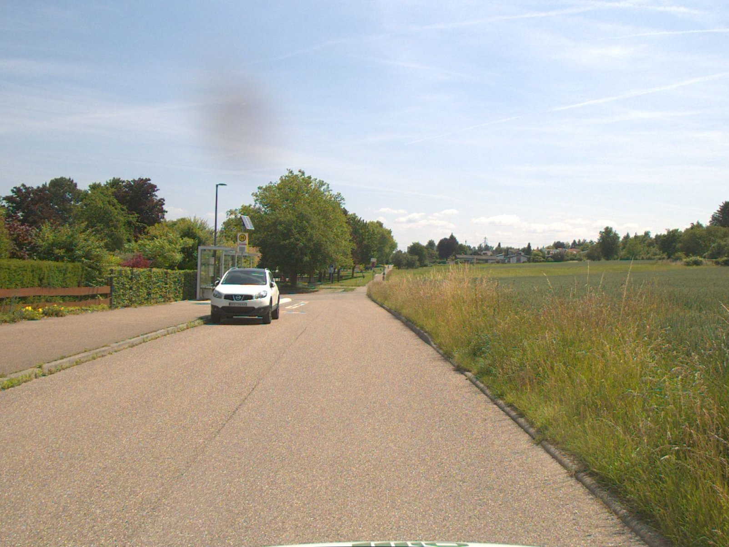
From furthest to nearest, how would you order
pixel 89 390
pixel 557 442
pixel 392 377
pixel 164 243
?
pixel 164 243 → pixel 392 377 → pixel 89 390 → pixel 557 442

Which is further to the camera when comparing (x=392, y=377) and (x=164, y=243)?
(x=164, y=243)

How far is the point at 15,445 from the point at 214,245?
121 feet

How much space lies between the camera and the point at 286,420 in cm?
757

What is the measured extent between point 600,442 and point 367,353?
850 cm

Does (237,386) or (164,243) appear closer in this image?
(237,386)

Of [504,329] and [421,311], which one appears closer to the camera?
[504,329]

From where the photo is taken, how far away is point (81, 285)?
22.1 m

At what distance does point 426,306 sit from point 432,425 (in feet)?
37.4

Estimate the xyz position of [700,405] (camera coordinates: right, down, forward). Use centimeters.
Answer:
(198, 74, 432)

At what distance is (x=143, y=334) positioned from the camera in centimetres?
1577

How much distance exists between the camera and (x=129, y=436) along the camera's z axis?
6752 mm

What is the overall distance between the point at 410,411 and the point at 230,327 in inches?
510

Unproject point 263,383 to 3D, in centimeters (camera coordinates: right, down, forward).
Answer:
(-137, 142, 1001)

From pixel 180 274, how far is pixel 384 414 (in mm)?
27793

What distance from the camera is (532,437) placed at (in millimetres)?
6702

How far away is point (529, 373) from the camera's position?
844cm

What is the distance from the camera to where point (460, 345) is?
12753 millimetres

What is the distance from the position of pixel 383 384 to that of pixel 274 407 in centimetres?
220

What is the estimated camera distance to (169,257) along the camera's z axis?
37.0 metres

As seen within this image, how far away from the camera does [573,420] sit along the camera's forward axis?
6541mm

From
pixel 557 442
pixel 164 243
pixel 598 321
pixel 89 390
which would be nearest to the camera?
pixel 557 442

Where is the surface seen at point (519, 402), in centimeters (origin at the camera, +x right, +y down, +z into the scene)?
(168, 134, 796)
